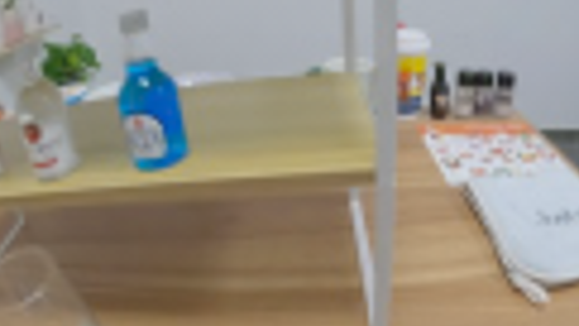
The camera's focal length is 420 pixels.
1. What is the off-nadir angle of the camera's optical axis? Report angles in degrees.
62
